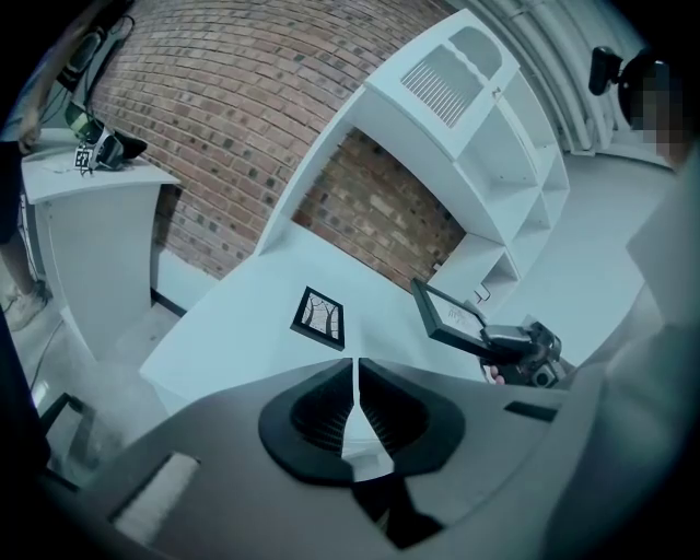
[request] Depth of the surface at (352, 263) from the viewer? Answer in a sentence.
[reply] The picture puts the surface at (352, 263) at a depth of 712 millimeters.
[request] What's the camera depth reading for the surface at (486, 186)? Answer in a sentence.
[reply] From the lens, the surface at (486, 186) is about 631 millimeters away.
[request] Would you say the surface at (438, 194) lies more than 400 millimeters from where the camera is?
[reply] yes
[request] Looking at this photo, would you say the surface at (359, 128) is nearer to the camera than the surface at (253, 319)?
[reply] no
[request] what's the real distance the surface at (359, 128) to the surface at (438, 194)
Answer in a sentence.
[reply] The surface at (359, 128) and the surface at (438, 194) are 404 millimeters apart.
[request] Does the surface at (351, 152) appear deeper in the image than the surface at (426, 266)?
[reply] no
